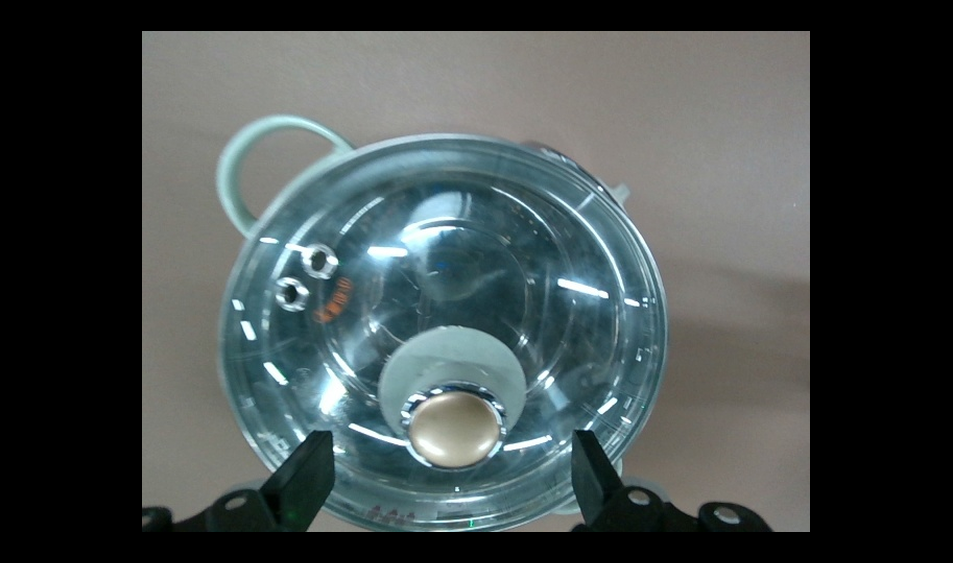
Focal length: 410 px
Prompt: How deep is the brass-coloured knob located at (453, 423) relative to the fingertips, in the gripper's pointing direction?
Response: 7 millimetres

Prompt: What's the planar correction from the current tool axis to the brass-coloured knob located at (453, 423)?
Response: 1 millimetre to the left, 3 millimetres up

